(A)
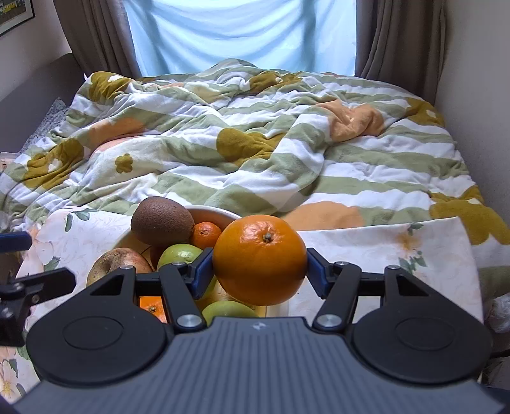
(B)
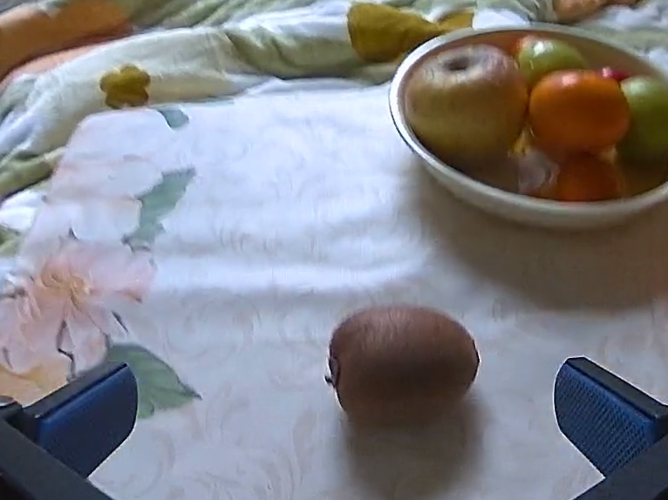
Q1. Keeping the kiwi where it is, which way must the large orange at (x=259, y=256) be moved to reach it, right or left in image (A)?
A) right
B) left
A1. B) left

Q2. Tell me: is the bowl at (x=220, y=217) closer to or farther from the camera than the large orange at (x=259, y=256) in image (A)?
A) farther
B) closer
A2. A) farther

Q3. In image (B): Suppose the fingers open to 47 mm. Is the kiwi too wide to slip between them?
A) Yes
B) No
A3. A) Yes

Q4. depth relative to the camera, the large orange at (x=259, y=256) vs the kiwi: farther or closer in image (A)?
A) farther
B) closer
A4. B) closer

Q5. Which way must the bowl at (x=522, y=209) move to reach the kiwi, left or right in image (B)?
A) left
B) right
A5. A) left

